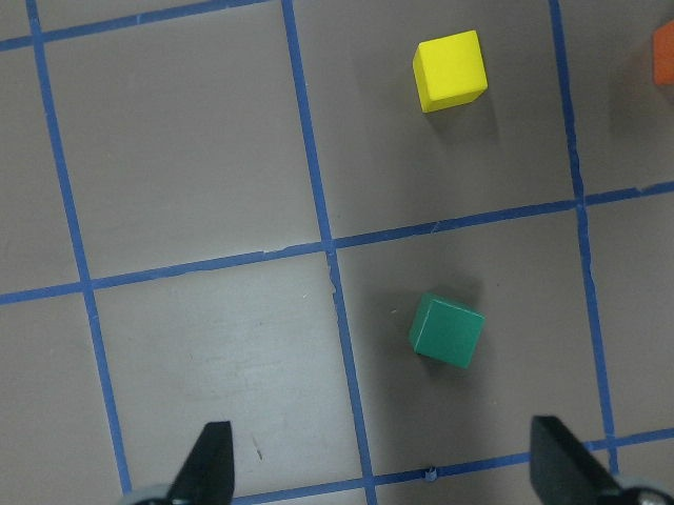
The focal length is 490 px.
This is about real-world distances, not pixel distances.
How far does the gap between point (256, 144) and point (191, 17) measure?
0.13 meters

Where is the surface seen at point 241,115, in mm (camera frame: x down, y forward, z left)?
(-133, 465, 93)

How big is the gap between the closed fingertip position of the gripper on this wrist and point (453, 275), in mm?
329

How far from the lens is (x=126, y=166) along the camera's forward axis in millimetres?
470

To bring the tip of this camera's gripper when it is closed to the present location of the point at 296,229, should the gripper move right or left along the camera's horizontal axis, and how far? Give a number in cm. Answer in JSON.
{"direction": "left", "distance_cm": 5.4}

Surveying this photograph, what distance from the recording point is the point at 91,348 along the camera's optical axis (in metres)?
0.48

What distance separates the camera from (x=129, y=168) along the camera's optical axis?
47.0 centimetres

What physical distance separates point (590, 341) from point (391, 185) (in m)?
0.24

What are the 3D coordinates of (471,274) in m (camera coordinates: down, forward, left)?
(0.019, 0.471, -0.127)

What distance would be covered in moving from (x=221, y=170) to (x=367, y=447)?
0.31m

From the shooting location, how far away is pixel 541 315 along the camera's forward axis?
47.3cm

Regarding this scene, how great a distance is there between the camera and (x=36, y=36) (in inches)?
18.23

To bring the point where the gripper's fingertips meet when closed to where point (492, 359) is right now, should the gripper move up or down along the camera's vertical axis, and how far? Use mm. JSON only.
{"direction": "down", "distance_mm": 45}

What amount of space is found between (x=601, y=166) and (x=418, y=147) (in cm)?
17.4

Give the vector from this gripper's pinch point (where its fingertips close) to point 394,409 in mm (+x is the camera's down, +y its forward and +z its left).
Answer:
(96, 322, -41)

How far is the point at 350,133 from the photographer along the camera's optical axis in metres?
0.46

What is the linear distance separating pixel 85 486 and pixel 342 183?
0.40m

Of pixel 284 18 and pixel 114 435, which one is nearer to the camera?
pixel 284 18

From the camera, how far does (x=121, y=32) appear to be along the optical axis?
0.46 m

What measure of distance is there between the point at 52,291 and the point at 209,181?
0.624ft

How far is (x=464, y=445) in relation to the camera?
483 mm

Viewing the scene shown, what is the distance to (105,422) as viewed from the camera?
19.20 inches

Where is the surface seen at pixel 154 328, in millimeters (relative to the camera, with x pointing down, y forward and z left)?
(73, 480, 182)
